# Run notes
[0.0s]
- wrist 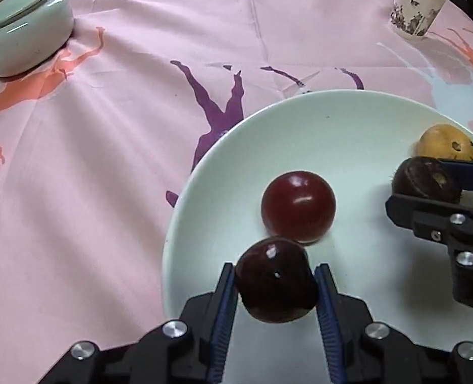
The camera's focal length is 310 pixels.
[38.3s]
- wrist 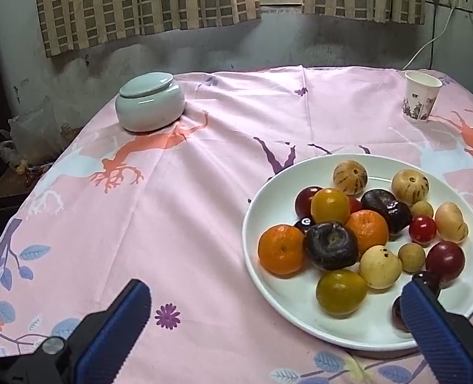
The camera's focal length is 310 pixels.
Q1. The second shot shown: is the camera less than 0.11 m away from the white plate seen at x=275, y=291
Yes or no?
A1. No

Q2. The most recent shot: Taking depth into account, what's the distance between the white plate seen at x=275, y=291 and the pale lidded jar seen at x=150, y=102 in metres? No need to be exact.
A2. 0.41

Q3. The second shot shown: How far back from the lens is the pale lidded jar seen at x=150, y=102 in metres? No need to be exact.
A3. 0.53

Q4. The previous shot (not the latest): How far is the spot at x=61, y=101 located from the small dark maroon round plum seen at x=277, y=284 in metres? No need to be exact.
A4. 0.26

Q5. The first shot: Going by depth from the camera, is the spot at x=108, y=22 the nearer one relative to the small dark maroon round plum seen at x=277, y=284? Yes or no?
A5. No

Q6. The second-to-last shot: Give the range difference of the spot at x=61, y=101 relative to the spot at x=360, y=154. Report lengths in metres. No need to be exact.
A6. 0.05

